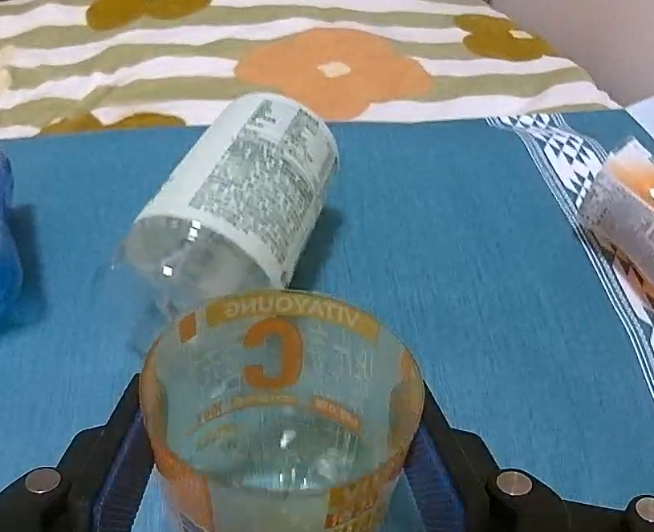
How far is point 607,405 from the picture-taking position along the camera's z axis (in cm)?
18.7

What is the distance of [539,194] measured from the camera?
0.274 metres

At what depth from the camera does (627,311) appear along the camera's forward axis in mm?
221

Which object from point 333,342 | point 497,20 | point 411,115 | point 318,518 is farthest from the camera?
point 497,20

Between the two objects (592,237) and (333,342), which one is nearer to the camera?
(333,342)

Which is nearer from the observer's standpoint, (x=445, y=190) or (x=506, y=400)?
(x=506, y=400)

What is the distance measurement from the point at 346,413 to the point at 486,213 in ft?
0.610

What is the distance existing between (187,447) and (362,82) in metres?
0.683

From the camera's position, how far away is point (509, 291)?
0.224 m

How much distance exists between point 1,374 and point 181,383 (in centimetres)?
13.0

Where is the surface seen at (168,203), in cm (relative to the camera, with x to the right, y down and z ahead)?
(-5.2, -2.1, 15.8)

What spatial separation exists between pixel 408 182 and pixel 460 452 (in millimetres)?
201

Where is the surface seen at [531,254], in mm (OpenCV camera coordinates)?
(106, -6, 241)

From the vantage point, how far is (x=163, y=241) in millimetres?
157

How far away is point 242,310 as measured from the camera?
0.110 metres

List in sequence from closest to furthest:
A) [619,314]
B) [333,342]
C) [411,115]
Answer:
[333,342], [619,314], [411,115]

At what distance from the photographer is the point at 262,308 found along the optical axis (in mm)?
111

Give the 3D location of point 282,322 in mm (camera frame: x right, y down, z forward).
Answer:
(-10, 13, 110)

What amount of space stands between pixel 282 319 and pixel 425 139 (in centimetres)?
22.3

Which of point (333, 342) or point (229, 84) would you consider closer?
point (333, 342)

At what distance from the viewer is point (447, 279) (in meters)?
0.226

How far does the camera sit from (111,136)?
28.2 centimetres

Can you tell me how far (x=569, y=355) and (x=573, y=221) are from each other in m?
0.094
